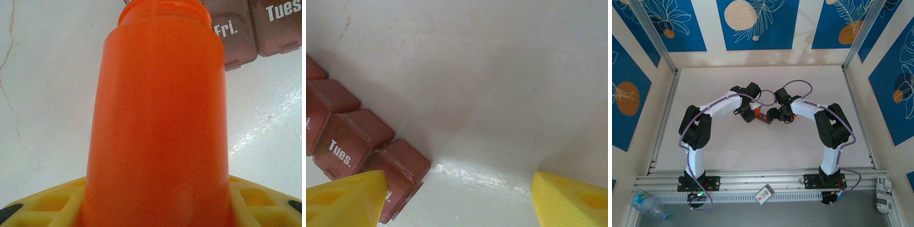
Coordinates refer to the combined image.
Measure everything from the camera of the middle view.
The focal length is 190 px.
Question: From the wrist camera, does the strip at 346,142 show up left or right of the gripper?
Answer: Left

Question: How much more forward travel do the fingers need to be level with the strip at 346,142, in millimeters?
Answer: 8 mm

